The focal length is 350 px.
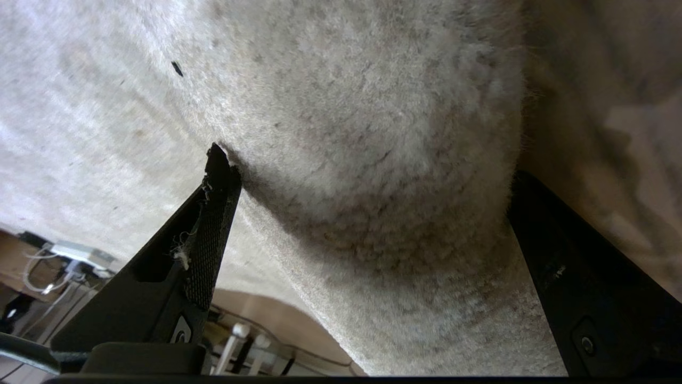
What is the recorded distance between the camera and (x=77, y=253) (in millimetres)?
717
